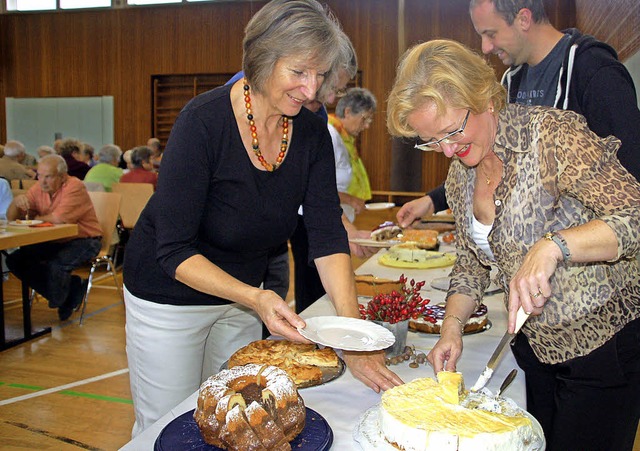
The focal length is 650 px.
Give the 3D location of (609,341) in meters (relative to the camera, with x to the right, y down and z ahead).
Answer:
(0.61, 0.25, 1.38)

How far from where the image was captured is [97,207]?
523 centimetres

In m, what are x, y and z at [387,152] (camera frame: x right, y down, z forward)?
(1.12, -1.21, 10.87)

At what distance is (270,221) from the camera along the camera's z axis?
1624 millimetres

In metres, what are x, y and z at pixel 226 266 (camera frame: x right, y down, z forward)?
(-0.24, 0.11, 1.68)

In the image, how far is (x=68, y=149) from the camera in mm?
7348

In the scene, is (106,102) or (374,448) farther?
(106,102)

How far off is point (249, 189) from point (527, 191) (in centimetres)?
64

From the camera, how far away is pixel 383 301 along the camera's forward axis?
1559 millimetres

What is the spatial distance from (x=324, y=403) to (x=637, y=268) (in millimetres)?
753

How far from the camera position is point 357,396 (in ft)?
4.38

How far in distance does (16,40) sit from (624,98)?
513 inches

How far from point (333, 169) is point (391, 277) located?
2.84 ft

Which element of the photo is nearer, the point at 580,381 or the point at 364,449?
the point at 364,449

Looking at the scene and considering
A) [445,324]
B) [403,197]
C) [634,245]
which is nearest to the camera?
[634,245]

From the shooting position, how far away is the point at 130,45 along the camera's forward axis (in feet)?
38.9

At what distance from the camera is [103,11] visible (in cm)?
1191

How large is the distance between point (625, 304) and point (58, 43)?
1276cm

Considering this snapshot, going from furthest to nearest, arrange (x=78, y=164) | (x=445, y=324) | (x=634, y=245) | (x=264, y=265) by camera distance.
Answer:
(x=78, y=164) → (x=264, y=265) → (x=445, y=324) → (x=634, y=245)

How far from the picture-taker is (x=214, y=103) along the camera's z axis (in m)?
1.56

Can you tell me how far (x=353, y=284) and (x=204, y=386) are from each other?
684 mm

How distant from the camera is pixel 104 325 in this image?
4.64 meters

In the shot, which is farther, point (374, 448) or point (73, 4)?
point (73, 4)
